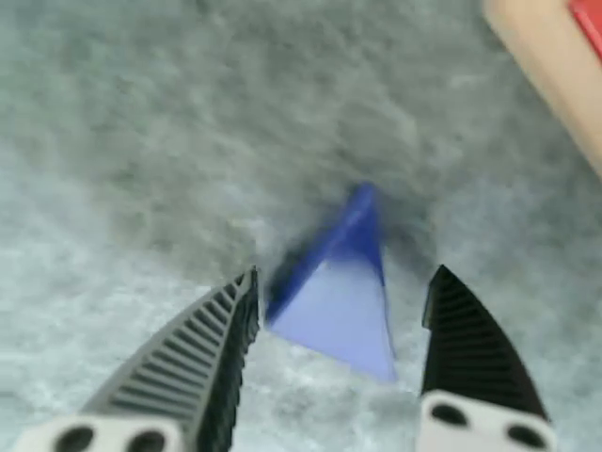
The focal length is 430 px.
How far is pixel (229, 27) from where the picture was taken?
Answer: It's 4.0in away.
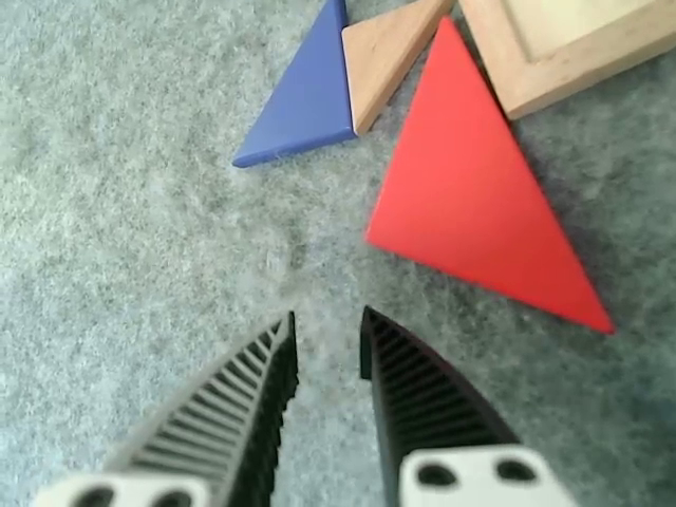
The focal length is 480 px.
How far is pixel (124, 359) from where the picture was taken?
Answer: It's 6.4in away.
